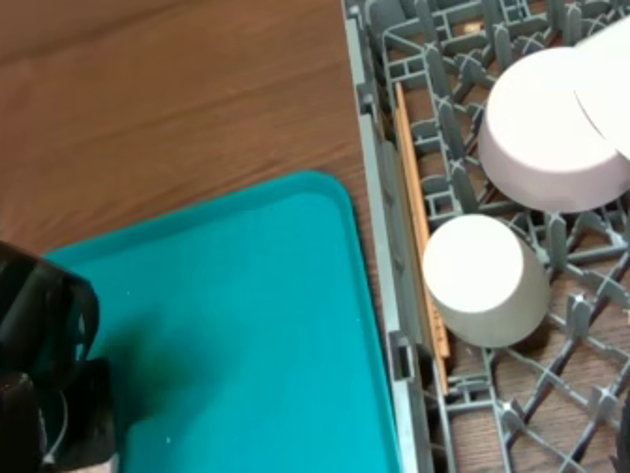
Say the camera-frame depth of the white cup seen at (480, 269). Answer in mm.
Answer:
It's roughly 338 mm from the lens.
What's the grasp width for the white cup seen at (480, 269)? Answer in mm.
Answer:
Maybe 61 mm.
